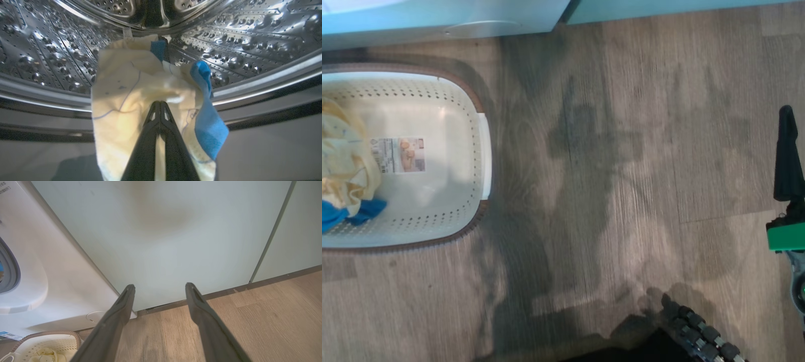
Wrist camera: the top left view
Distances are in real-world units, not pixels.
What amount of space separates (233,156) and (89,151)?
0.13 meters

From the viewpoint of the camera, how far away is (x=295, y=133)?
8.0 cm

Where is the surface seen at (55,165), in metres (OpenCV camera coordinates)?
(-0.086, 0.063, 0.098)

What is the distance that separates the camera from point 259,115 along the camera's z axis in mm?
100

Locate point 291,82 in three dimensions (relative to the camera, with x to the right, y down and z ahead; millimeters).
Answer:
(104, -4, 92)

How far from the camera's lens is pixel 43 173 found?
90mm

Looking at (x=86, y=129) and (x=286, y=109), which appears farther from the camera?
(x=86, y=129)

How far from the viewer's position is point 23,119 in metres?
0.10

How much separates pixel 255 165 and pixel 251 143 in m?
0.01

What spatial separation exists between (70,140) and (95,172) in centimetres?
3.9

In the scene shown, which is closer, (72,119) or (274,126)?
(274,126)

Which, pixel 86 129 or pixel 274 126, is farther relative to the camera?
pixel 86 129

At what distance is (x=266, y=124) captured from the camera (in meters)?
0.10

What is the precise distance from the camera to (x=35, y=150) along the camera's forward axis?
0.10 m

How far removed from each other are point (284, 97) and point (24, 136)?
0.21m

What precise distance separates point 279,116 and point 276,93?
0.063ft

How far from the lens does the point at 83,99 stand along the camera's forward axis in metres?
0.15

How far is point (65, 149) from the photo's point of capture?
0.354 ft

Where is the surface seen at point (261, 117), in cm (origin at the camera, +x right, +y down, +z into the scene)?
(8.4, 2.4, 9.8)

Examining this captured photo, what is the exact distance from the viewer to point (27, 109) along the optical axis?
0.11m

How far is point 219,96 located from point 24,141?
183 millimetres
